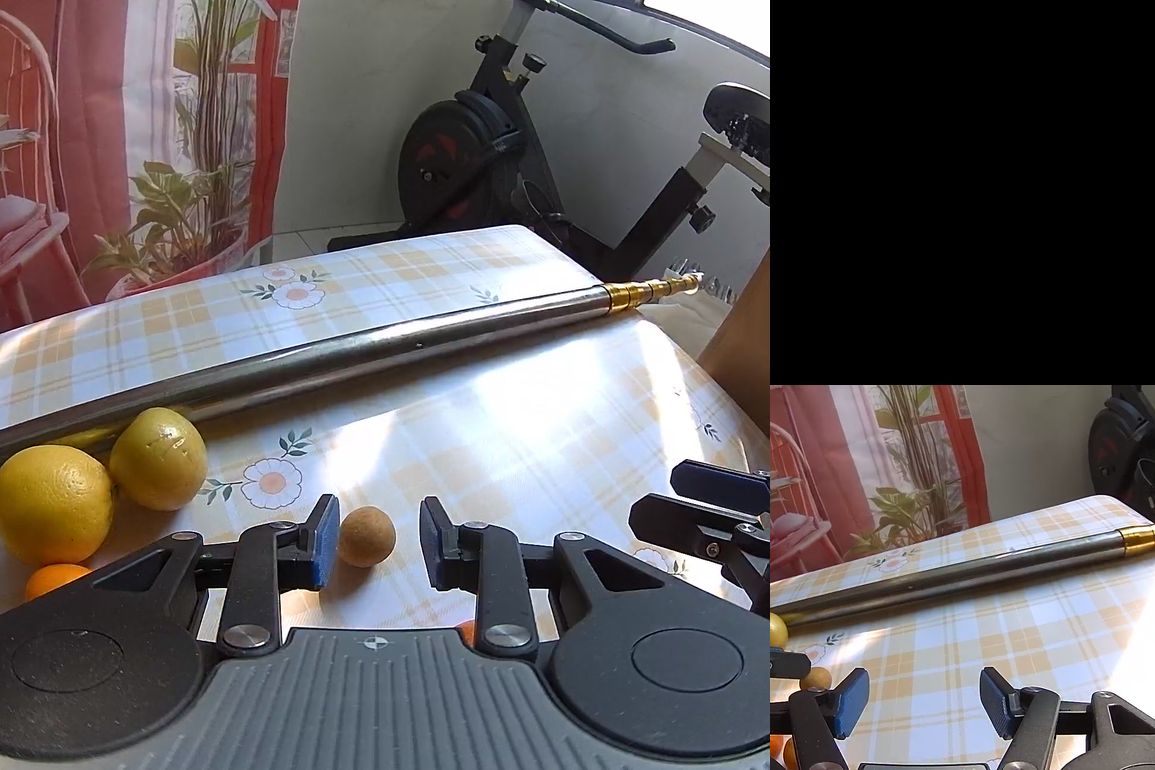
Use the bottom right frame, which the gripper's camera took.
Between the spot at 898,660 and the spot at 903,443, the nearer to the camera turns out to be the spot at 898,660.
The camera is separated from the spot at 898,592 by 32 centimeters.
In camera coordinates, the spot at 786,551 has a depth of 69 centimeters.
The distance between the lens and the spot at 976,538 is 43 centimeters.
